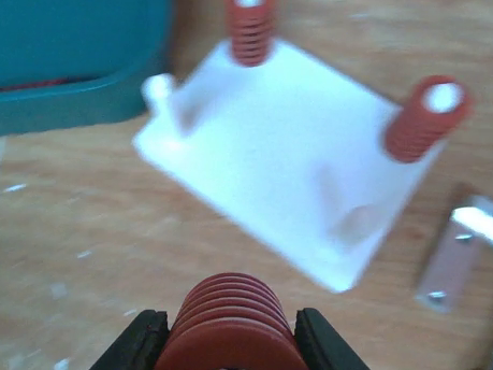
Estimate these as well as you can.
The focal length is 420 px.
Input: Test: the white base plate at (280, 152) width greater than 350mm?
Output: No
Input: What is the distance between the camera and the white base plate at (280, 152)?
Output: ~263mm
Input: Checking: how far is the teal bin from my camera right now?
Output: ~314mm
